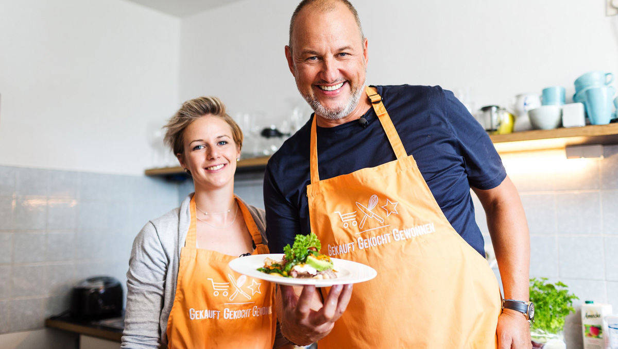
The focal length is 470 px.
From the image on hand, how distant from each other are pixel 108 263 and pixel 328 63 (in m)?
2.41

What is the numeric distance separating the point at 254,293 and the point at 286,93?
171cm

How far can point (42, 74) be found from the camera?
276 cm

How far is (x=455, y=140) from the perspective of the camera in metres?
1.16

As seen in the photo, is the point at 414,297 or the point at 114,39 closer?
the point at 414,297

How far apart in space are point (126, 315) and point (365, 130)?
104 cm

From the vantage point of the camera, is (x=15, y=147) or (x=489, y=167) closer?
(x=489, y=167)

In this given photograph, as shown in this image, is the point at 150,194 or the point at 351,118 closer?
the point at 351,118

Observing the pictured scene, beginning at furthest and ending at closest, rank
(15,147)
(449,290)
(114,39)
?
(114,39), (15,147), (449,290)

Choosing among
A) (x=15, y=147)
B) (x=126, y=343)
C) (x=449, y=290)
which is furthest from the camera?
(x=15, y=147)

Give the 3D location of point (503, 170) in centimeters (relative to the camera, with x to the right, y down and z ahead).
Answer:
(51, -1, 123)

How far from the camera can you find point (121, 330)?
2.35m

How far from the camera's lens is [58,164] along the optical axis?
279cm

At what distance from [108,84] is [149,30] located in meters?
0.57

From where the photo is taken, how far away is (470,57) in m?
2.36

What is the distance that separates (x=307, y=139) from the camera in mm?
1314

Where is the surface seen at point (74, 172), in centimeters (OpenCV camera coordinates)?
(-143, -1, 286)

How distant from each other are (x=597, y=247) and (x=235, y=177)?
214cm

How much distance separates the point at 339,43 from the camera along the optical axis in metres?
1.16

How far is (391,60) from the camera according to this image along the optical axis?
2.61 m

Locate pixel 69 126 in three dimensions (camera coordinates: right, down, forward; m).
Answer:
(-1.47, -0.29, 2.88)

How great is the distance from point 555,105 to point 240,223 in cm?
134

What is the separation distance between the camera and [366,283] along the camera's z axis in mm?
1143
